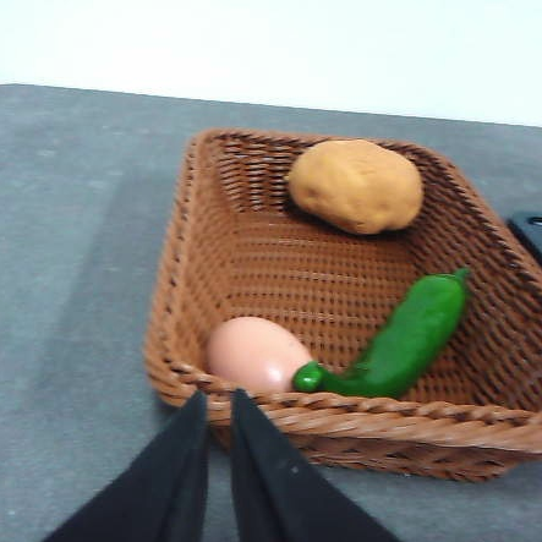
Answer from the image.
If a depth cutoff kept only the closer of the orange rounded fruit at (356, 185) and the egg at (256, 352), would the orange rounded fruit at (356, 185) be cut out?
yes
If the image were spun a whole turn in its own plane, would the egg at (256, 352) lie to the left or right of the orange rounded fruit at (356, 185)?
left
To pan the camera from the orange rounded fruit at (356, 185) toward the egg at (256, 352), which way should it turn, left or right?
left
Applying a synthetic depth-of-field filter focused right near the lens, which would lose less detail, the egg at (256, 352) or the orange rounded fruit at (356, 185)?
the egg
